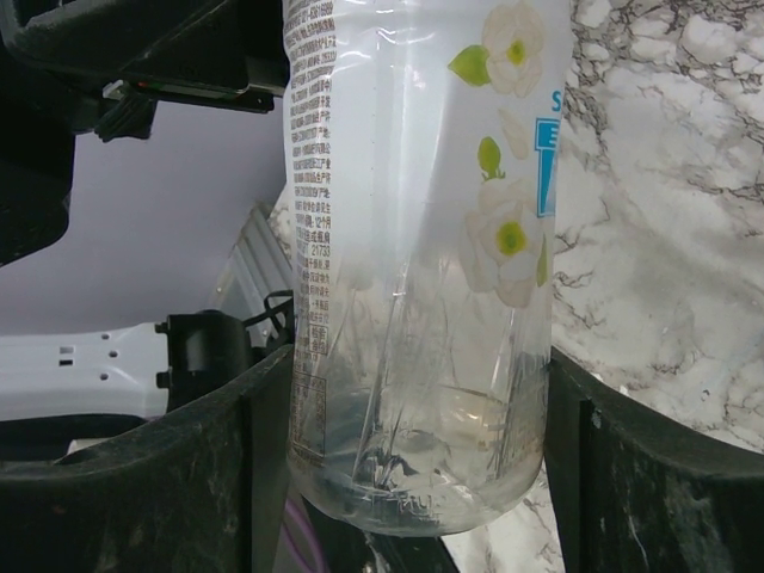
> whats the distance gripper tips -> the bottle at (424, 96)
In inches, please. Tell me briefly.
Straight-line range from the fingertips to the bottle at (424, 96): 3.1 inches.
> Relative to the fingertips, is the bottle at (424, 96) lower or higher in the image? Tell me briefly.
In the image, the bottle at (424, 96) appears higher than the fingertips.
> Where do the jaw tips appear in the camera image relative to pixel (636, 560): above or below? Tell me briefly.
The jaw tips appear above pixel (636, 560) in the camera image.
